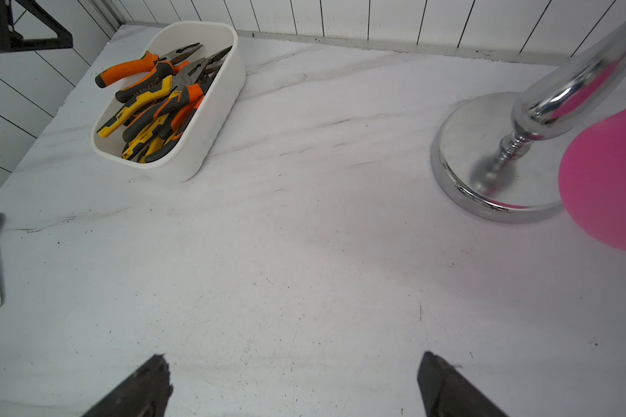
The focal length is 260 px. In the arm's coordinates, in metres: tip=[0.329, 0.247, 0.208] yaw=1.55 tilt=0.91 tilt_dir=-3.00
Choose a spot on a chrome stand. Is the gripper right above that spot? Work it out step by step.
Chrome stand: at (498, 166)
Where the gripper would land: (333, 357)
Gap right in the image: about 0.187 m
Gap up in the image: about 0.176 m
Image right, in the arm's axes = (cos(yaw), sin(yaw)) = (cos(1.55), sin(1.55)) = (0.021, 1.000)
Image up, in the arm's axes = (-sin(yaw), cos(yaw)) = (-1.000, 0.021)
Move = gap right * image right + gap up * image up = 0.187 * (0.021, 1.000) + 0.176 * (-1.000, 0.021) = (-0.172, 0.191) m
New position = tip + move = (0.329, 0.247) + (-0.172, 0.191) = (0.157, 0.438) m
Length of the move = sqrt((-0.172)^2 + 0.191^2) = 0.257 m
Lined up (within 0.02 m)? 0.257 >= 0.02, so no
